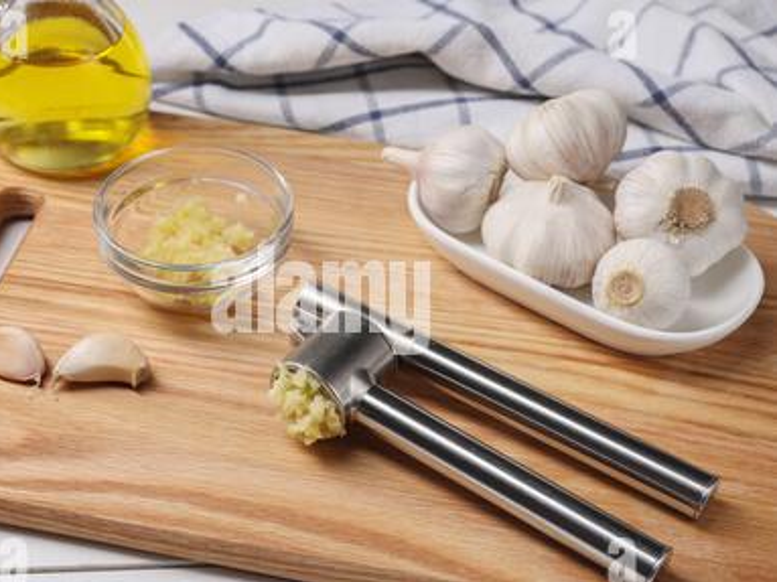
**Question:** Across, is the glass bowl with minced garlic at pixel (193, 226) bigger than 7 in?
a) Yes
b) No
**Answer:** b)

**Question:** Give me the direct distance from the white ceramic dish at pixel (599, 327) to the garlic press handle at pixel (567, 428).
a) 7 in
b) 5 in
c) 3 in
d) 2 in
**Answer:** d)

